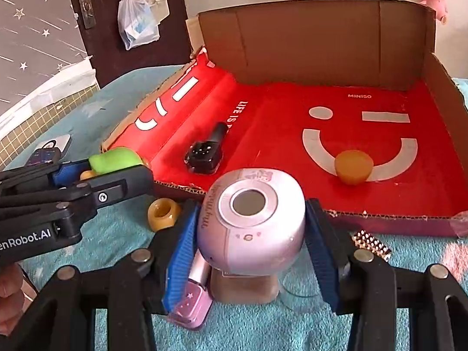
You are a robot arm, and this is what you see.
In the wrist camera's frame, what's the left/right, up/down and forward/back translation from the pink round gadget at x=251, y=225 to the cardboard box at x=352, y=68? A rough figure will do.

Right by 0.15 m, then up by 0.14 m, then forward by 0.27 m

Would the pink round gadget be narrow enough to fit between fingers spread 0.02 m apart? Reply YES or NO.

NO

